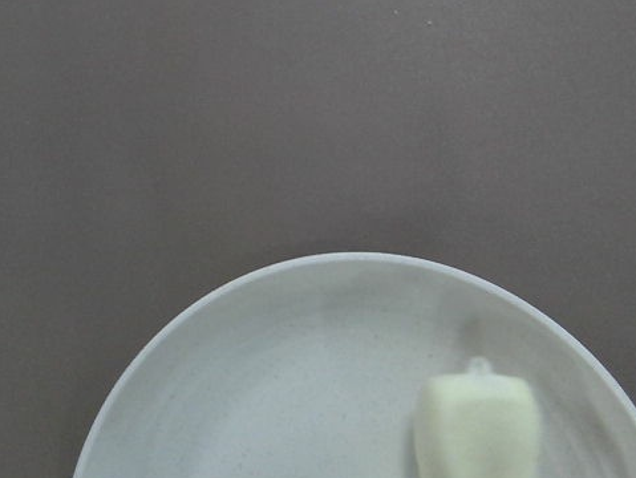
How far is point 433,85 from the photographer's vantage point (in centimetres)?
24.9

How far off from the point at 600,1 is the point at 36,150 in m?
0.244

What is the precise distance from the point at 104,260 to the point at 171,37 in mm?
101

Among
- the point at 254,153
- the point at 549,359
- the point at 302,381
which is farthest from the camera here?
the point at 254,153

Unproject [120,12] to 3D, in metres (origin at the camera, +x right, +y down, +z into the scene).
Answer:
(-0.088, -0.101, 0.269)

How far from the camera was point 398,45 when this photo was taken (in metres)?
0.254

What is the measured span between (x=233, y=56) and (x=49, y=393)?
0.519 feet

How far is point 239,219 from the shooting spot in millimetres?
249

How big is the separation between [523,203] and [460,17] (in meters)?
0.082

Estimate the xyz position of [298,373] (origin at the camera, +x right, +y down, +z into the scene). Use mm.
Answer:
(-7, 50, 230)

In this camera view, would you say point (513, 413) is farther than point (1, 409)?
No

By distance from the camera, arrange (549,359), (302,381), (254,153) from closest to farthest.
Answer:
(549,359)
(302,381)
(254,153)

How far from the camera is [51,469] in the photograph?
0.786 ft

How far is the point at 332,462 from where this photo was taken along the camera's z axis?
0.226 meters

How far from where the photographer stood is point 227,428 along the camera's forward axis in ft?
0.752

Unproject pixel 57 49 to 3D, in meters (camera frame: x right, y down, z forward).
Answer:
(-0.117, -0.085, 0.269)

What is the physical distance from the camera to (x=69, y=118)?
0.263 m

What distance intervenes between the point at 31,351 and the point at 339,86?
0.166 m

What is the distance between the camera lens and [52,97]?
0.265 metres

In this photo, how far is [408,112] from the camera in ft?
0.816

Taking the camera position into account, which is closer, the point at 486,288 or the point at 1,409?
the point at 486,288

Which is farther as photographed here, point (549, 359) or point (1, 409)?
point (1, 409)

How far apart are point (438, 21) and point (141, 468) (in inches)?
8.21
